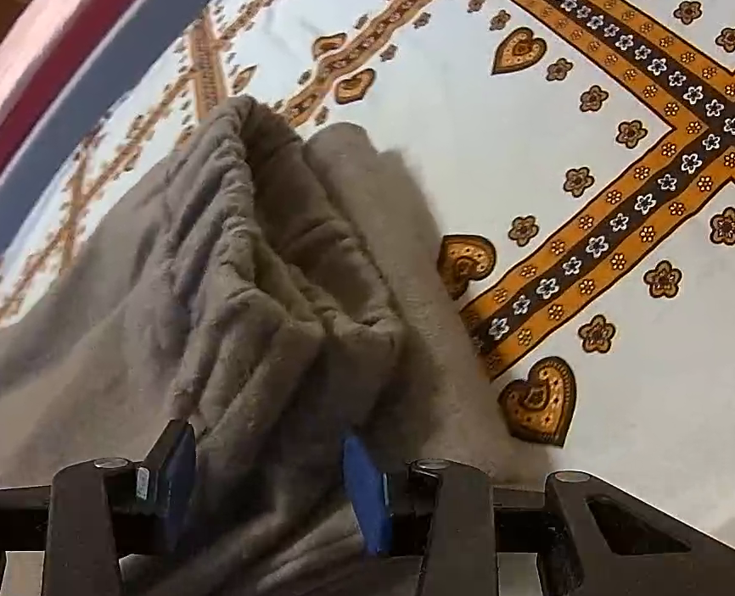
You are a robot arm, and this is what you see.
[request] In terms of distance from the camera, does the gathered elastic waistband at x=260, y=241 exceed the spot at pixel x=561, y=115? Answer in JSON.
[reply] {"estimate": false}
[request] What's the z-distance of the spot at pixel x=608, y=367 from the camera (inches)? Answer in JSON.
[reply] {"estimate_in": 6.6}
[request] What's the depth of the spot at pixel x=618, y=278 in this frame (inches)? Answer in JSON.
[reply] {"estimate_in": 6.9}
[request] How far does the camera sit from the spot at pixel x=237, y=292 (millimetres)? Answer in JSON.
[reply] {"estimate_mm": 153}
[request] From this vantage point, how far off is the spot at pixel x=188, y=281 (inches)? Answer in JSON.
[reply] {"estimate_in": 6.9}
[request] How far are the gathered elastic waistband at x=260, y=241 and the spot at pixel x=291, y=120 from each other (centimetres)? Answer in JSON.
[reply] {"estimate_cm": 18.9}
